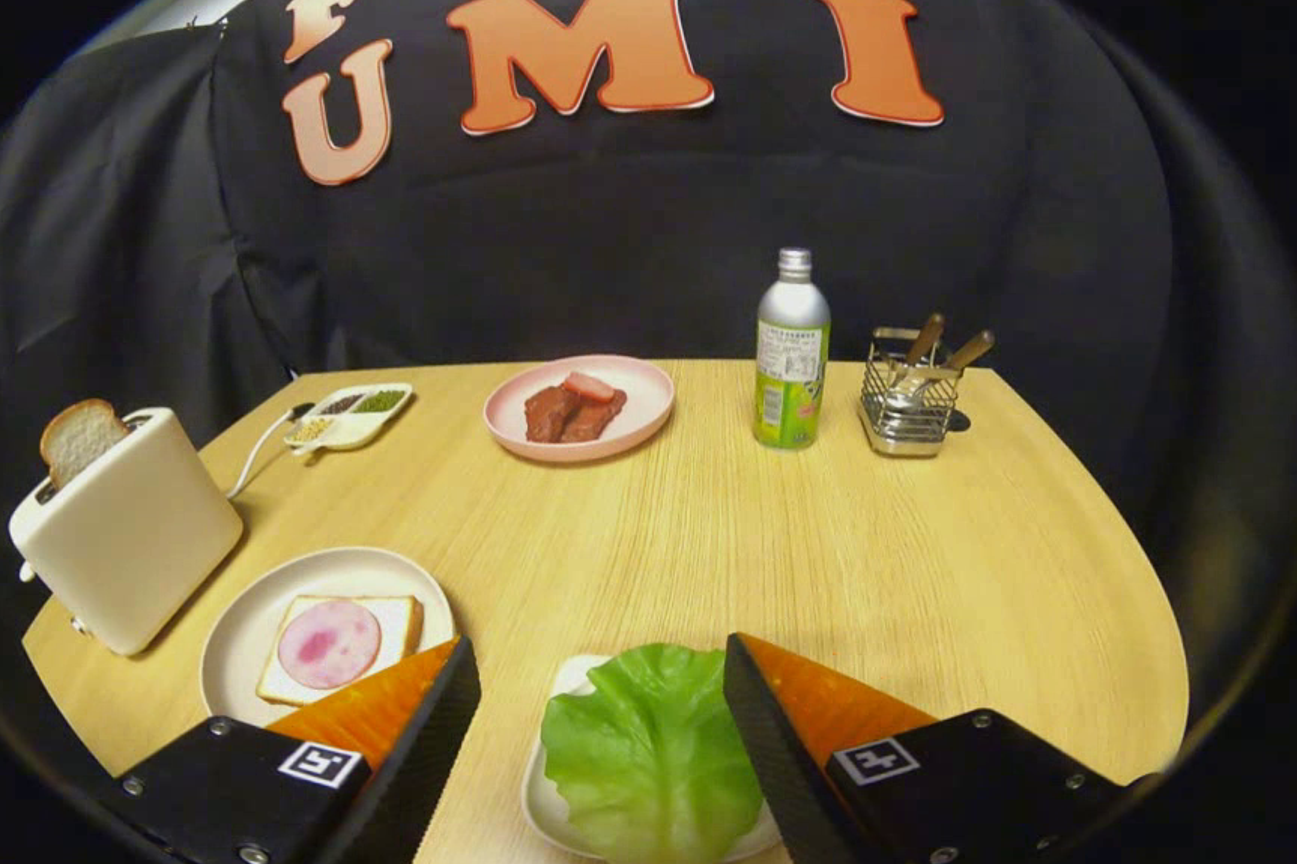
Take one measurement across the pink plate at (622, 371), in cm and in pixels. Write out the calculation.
True size ≈ 20.2 cm
Edge pixels: (486, 420), (672, 397)
Size in the image = sqrt((672 - 486)^2 + (420 - 397)^2) = 187 px
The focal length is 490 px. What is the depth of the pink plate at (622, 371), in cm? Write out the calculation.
Distance = focal length * true size / size in the image = 490 * 20.2 / 187 = 52.9 cm
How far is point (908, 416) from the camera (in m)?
0.355
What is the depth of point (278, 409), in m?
0.703
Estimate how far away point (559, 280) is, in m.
0.711
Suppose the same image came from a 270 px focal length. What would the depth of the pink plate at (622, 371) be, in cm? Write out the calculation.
Distance = focal length * true size / size in the image = 270 * 20.2 / 187 = 29.2 cm
